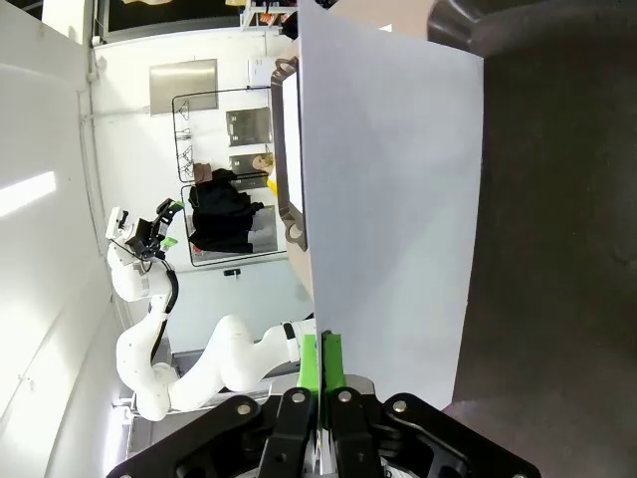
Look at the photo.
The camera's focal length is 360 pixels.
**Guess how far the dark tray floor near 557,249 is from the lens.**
17.8 cm

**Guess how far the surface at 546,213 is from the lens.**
18.3 cm

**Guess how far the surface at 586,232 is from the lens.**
15.6 cm

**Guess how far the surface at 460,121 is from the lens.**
19.1 cm

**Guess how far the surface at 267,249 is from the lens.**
477.9 cm

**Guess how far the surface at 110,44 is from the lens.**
323.5 cm

